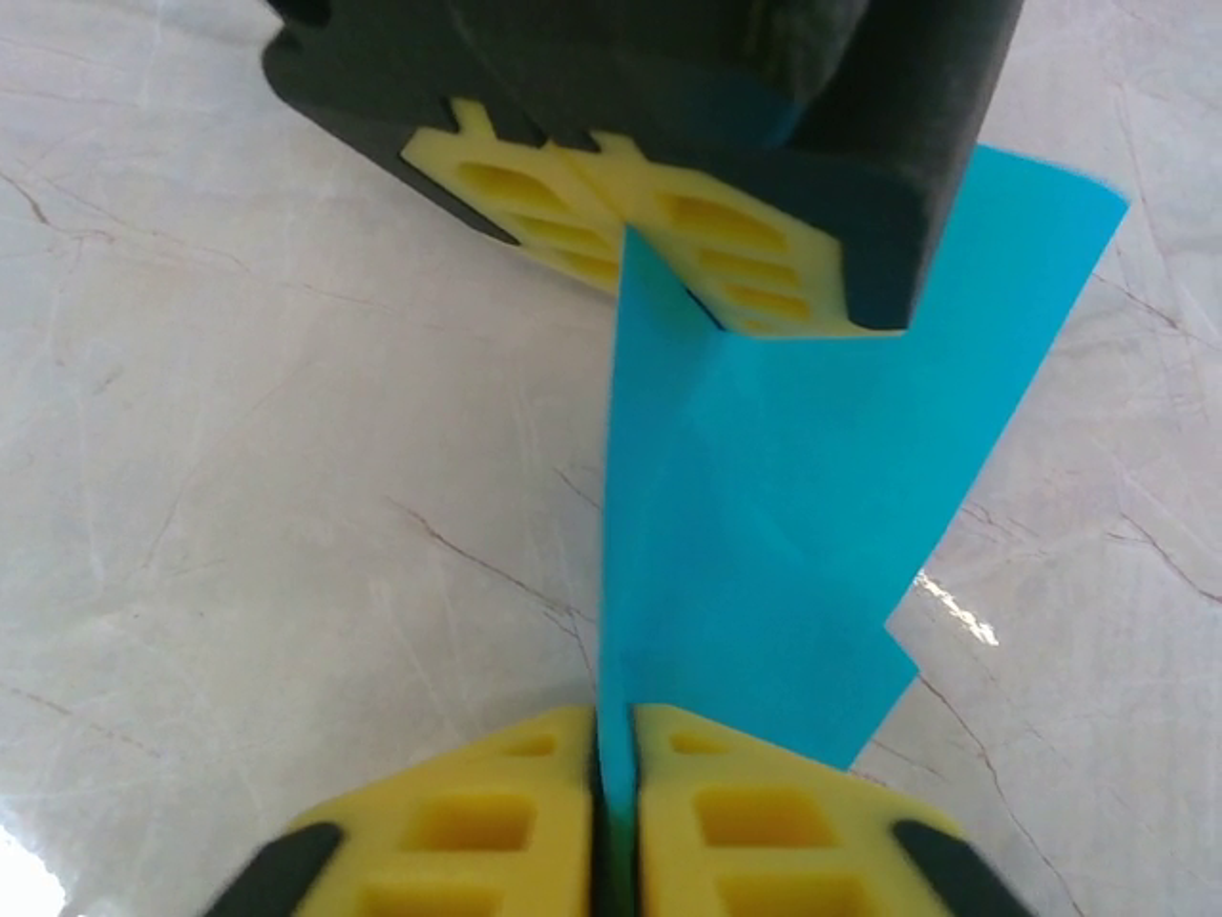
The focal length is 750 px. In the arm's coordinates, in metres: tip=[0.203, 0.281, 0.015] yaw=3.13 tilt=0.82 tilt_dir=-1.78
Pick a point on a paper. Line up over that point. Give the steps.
Paper: at (802, 497)
Where the gripper would land: (601, 743)
Gap right in the picture ≈ 0.032 m
Gap up in the picture ≈ 0.035 m
Picture right, in the arm's axes = (cos(yaw), sin(yaw)) = (cos(3.13), sin(3.13)) = (-1.000, 0.012)
Picture up, in the arm's axes = (-sin(yaw), cos(yaw)) = (-0.012, -1.000)
Move = gap right * picture right + gap up * picture up = 0.032 * (-1.000, 0.012) + 0.035 * (-0.012, -1.000) = (-0.032, -0.035) m
Target = tip + move = (0.203, 0.281) + (-0.032, -0.035) = (0.171, 0.246) m
Distance to move = sqrt((-0.032)^2 + (-0.035)^2) = 0.047 m
Lined up before the move (within 0.02 m)? 0.047 >= 0.02, so no
